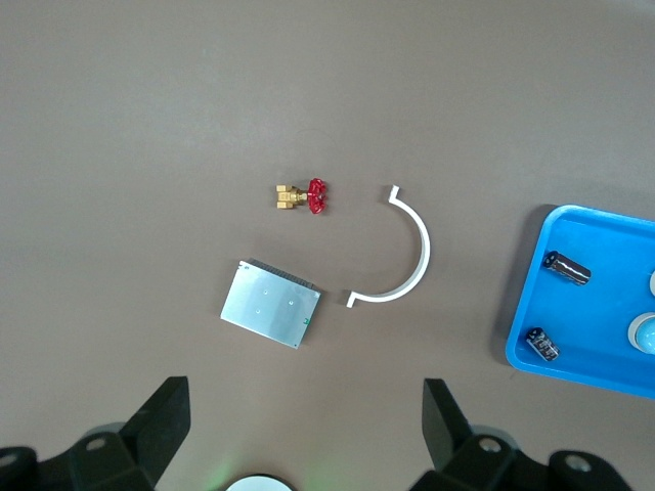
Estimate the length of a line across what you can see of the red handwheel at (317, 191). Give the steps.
Real size ≈ 5.0 cm
Opposite edges: (317, 178), (317, 213)
Apparent size = 213 - 178 = 35 px
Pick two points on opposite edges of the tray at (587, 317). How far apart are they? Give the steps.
Real size ≈ 25.9 cm
Opposite edges: (578, 381), (613, 214)
Apparent size = √((613 - 578)² + (381 - 214)²) = 171 px
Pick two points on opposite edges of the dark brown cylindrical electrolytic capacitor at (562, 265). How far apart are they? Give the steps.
Real size ≈ 6.8 cm
Opposite edges: (546, 256), (588, 279)
Apparent size = √((588 - 546)² + (279 - 256)²) = 48 px
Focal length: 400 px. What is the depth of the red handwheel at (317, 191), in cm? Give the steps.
Depth = focal length · real size / apparent size = 400 · 5.0 / 35 = 57.1 cm
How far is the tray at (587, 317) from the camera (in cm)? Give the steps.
Depth = focal length · real size / apparent size = 400 · 25.9 / 171 = 60.6 cm
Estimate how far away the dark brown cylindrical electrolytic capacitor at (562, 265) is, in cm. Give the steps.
Depth = focal length · real size / apparent size = 400 · 6.8 / 48 = 56.7 cm
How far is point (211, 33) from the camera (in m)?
0.579
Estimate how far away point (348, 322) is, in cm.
64.2
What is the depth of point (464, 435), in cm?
11.4
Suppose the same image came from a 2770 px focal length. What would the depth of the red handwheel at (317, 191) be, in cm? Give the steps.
Depth = focal length · real size / apparent size = 2770 · 5.0 / 35 = 395.7 cm
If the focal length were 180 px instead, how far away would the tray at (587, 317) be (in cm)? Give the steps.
Depth = focal length · real size / apparent size = 180 · 25.9 / 171 = 27.3 cm
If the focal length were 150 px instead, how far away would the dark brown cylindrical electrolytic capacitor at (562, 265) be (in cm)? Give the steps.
Depth = focal length · real size / apparent size = 150 · 6.8 / 48 = 21.2 cm
